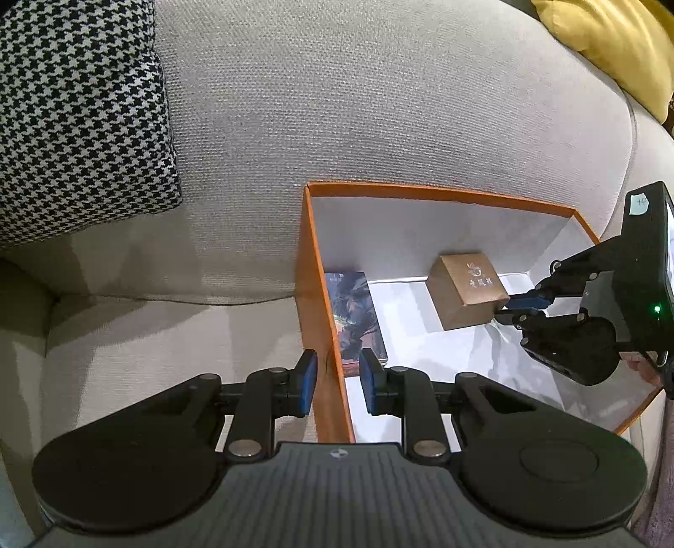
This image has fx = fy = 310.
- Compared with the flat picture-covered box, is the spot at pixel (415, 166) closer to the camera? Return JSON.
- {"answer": true}
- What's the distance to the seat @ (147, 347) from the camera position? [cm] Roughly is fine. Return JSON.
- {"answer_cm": 22}
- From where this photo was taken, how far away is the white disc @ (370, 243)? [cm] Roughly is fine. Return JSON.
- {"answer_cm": null}
